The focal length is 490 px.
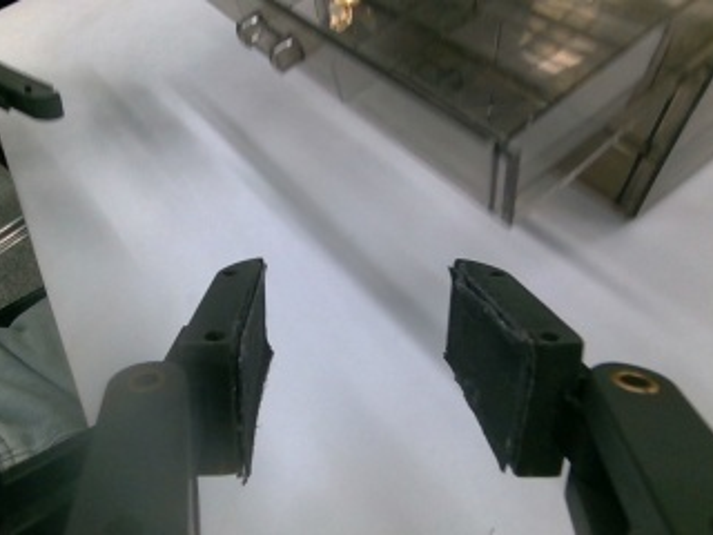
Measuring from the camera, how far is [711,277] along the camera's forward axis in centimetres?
19.2

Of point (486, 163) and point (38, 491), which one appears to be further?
point (486, 163)

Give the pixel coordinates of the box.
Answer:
(513,76)

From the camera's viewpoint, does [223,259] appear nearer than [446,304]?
No

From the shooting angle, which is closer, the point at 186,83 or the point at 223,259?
the point at 223,259

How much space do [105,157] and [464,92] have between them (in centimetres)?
21.3

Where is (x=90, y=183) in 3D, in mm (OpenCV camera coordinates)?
(-160, -50, 277)

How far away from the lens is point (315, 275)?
0.717 ft

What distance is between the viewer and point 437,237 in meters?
0.219

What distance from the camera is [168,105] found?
0.305 meters

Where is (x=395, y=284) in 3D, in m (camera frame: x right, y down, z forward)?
(0.016, 0.007, 0.210)

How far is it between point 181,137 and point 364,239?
142mm

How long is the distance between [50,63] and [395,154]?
0.301 meters

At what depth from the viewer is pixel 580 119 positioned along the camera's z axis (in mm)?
137

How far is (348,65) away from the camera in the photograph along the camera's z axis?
0.513ft

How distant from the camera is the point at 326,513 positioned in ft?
0.543

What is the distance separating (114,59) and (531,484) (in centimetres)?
37.8

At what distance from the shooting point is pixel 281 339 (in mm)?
204
